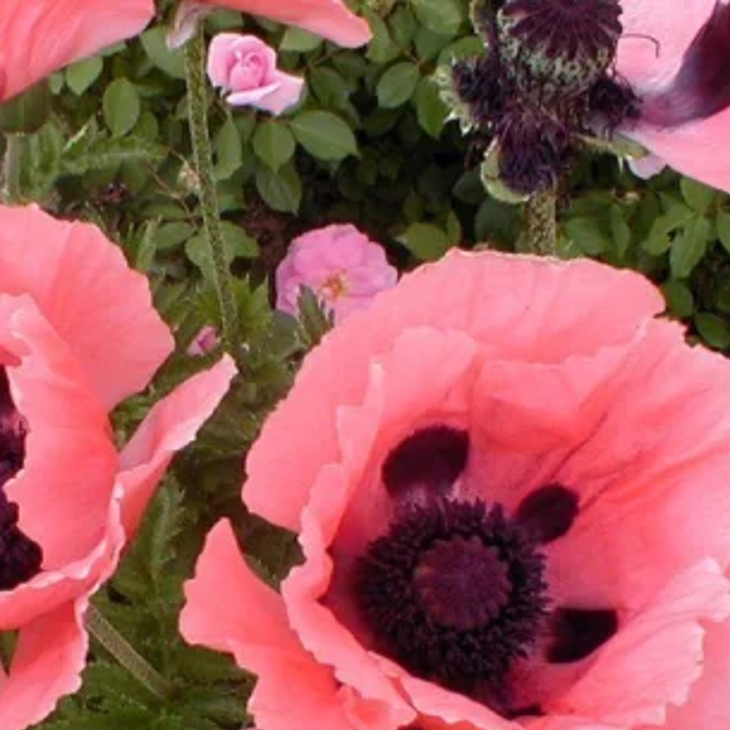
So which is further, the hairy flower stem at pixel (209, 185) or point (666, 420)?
hairy flower stem at pixel (209, 185)

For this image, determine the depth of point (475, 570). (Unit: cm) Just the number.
56.7

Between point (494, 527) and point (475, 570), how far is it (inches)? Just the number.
0.7

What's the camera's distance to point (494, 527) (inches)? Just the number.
22.8

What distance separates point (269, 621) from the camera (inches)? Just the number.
19.8

